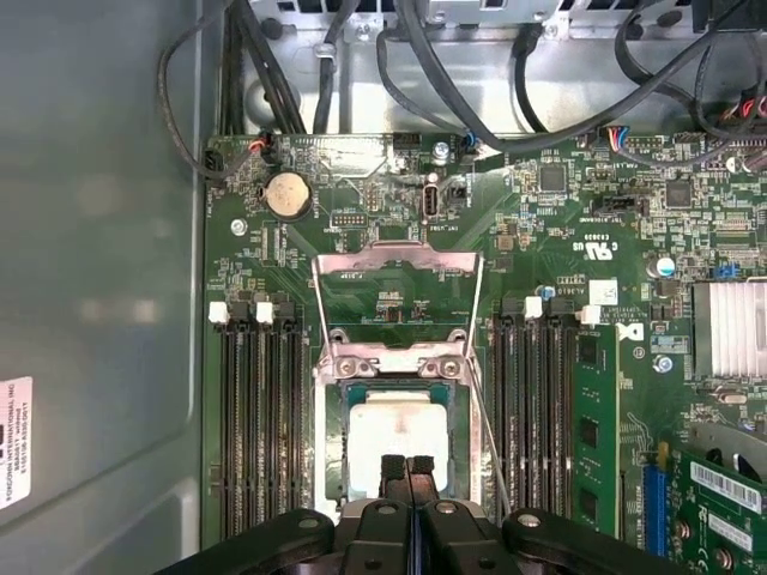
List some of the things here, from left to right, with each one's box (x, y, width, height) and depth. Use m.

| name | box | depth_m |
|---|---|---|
| black cable | [157, 0, 96, 180] | 0.201 |
| green expansion card | [203, 134, 564, 439] | 0.217 |
| black cable | [235, 0, 72, 134] | 0.229 |
| black RAM slot | [244, 333, 17, 195] | 0.213 |
| black RAM slot | [261, 328, 19, 192] | 0.216 |
| black RAM slot | [285, 325, 18, 184] | 0.216 |
| black cable | [313, 0, 48, 134] | 0.232 |
| black cable | [376, 29, 90, 106] | 0.226 |
| black cable | [397, 0, 351, 153] | 0.167 |
| black RAM slot | [494, 317, 26, 201] | 0.214 |
| black cable | [512, 24, 36, 109] | 0.228 |
| black RAM slot | [514, 325, 18, 183] | 0.214 |
| black RAM slot | [523, 322, 19, 186] | 0.214 |
| black RAM slot | [537, 321, 19, 191] | 0.213 |
| black RAM slot | [558, 327, 18, 191] | 0.211 |
| black cable | [615, 0, 80, 120] | 0.208 |
| silver heatsink | [693, 282, 74, 94] | 0.204 |

